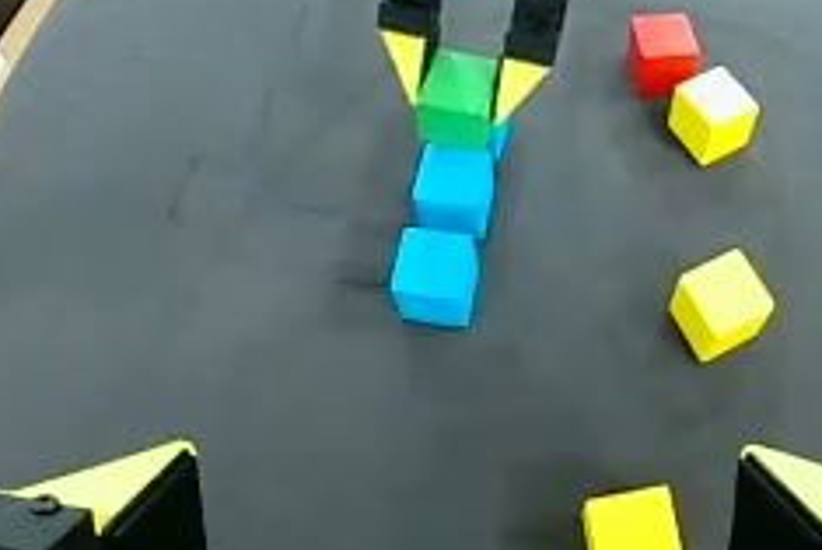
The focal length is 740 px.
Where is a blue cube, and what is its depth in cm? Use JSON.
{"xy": [435, 275], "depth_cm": 30.4}
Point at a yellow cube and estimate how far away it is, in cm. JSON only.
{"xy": [627, 523], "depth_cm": 23.8}
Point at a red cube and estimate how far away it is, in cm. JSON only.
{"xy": [666, 57], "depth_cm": 35.7}
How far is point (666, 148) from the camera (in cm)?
36.0
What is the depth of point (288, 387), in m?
0.310
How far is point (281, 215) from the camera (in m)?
0.360
